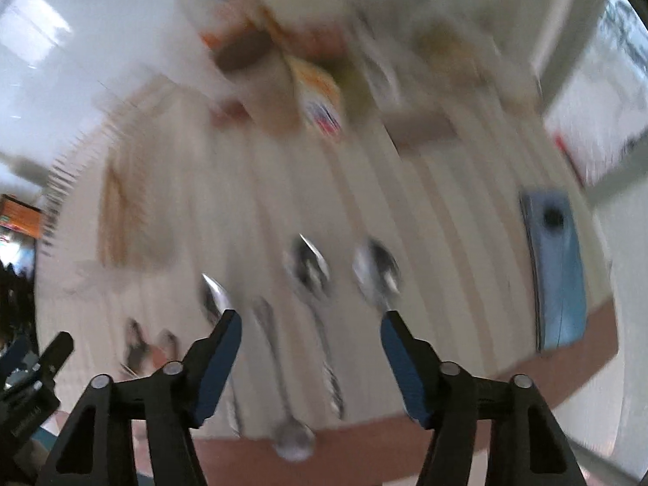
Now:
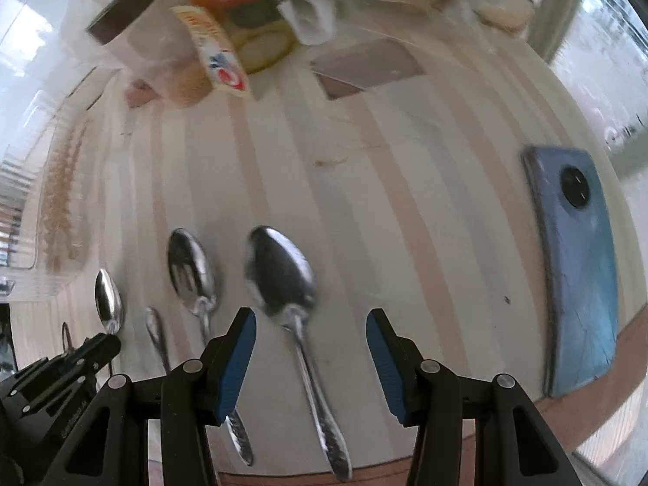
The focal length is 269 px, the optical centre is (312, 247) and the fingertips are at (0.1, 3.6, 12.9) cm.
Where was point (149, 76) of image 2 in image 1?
[252, 108]
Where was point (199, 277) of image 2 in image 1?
[324, 279]
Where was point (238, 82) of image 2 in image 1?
[334, 129]
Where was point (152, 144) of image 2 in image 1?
[249, 167]
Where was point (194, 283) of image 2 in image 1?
[319, 283]
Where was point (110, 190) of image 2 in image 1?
[201, 201]
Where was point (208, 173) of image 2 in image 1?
[312, 199]
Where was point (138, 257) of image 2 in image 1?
[244, 261]
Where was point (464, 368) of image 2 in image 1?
[487, 337]
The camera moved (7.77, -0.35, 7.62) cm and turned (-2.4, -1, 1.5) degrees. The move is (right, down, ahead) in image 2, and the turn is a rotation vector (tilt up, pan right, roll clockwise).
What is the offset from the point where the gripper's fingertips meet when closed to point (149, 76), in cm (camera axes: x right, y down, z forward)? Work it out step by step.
Same point in image 1: (252, 108)
Lens distortion: too large to triangulate
Depth by eye ≈ 16.3 cm
Right of the camera ≈ -13.8 cm
Down from the camera ≈ -14.6 cm
From the fingertips = (right, down, depth) - fingertips = (-13.8, -14.6, 16.3) - (0.1, 3.6, 12.9) = (-13.9, -18.2, 3.4) cm
Would the fingertips close on that exact spot? no
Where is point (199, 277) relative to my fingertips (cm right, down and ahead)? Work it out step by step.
Same point in image 1: (324, 279)
Lens distortion: too large to triangulate
Depth by eye ≈ 15.4 cm
Right of the camera ≈ -6.9 cm
Down from the camera ≈ 1.9 cm
From the fingertips = (right, down, depth) - fingertips = (-6.9, 1.9, 15.4) - (0.1, 3.6, 12.9) = (-7.0, -1.7, 2.5) cm
Would the fingertips close on that exact spot? no
